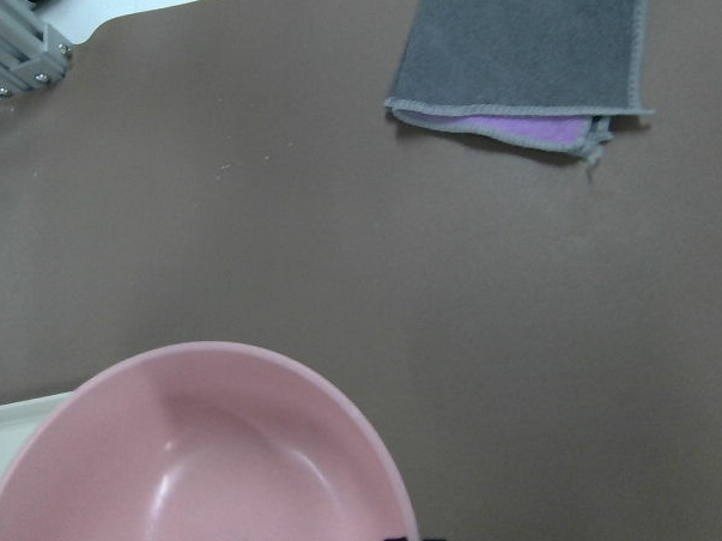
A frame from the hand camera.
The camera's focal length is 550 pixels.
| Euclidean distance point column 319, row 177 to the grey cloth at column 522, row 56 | 5.2 in |
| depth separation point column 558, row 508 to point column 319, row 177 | 3.1 in |
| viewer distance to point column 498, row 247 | 11.3 in |
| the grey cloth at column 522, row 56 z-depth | 12.0 in |
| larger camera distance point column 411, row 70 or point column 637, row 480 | point column 411, row 70 |
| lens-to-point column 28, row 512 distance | 7.3 in |
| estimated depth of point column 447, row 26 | 12.5 in |
